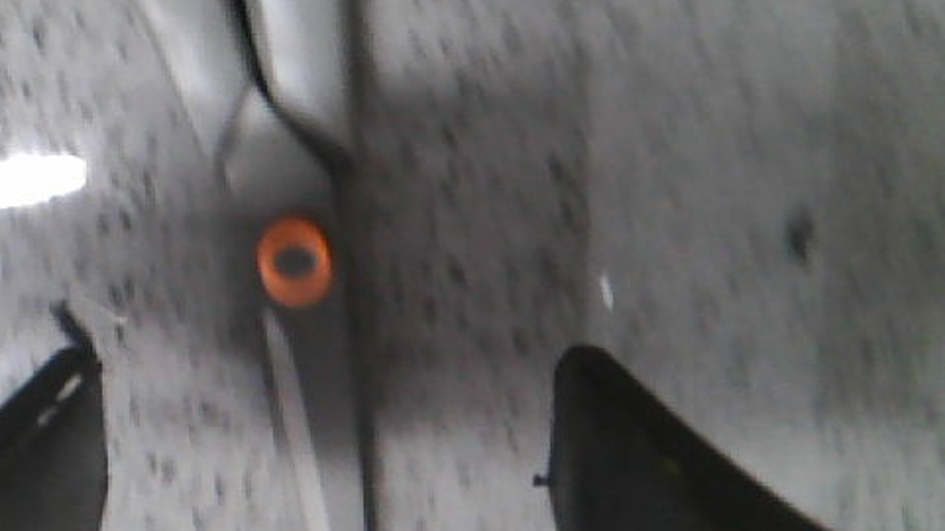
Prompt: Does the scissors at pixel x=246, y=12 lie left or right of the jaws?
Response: Left.

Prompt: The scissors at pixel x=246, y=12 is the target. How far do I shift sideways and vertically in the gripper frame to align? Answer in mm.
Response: Left: 14 mm, up: 41 mm.

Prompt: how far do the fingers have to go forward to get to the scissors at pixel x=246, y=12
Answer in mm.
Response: 39 mm.

